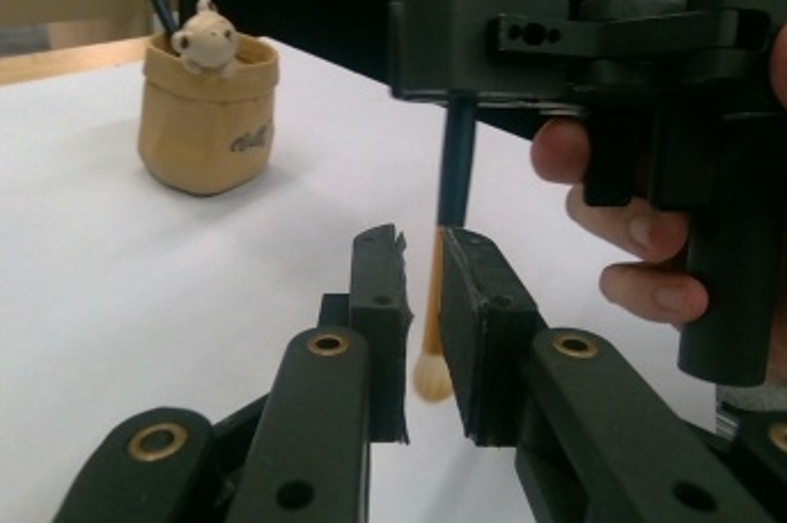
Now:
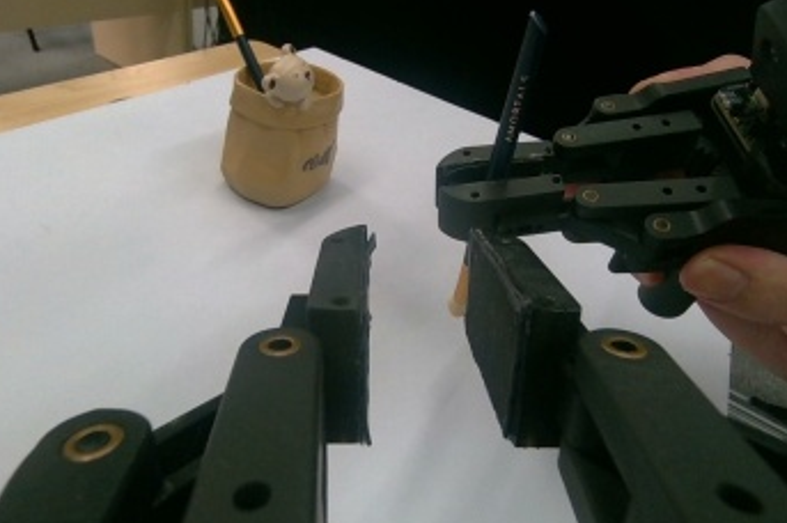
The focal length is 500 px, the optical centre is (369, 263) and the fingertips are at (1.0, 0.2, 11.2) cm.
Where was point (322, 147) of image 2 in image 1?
[254, 126]
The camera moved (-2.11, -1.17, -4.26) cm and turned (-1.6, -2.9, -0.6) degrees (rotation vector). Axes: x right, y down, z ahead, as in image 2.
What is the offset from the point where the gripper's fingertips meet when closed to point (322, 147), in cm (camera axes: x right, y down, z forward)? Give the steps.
Same point in image 1: (254, 126)
Lens distortion: small
With the camera's turn undone = (254, 126) rotated by (1.6, 2.9, 0.6) degrees = (281, 111)
Parallax in x = 281 - 322 = -41 px
Pixels from centre = 281 - 369 = -88 px
Depth = (focal length * move right - pixels from centre * move ahead) / parallax = (500 * (-2.11) - (-88) * (-4.26)) / (-41) = (-1055 - 374.88) / (-41) = -1429.88 / (-41) = 34.9 cm
Right of the camera = (x - centre x) * depth / focal length = (322 - 369) * 34.9 / 500 = -3.3 cm
Down from the camera = (y - centre y) * depth / focal length = (147 - 263) * 34.9 / 500 = -8.1 cm
Offset = (right, down, depth) - fingertips = (-3.3, -8.1, 34.9) - (1.0, 0.2, 11.2) = (-4.3, -8.3, 23.7) cm
Would closing now pinch that exact spot? no
